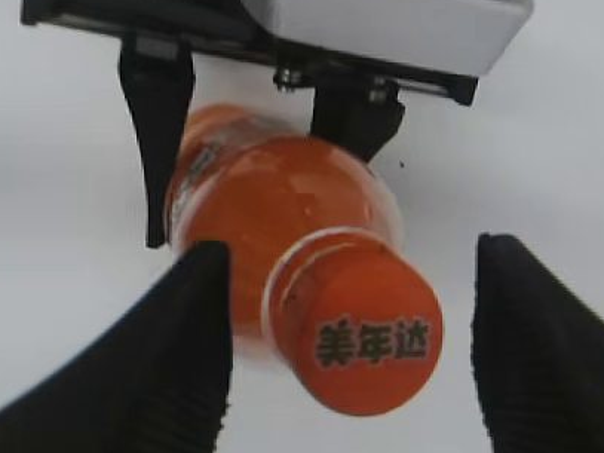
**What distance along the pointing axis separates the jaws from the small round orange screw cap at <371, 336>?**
approximately 0.9 centimetres

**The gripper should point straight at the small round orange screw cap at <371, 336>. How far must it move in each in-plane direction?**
0.3 centimetres right; 1.6 centimetres down

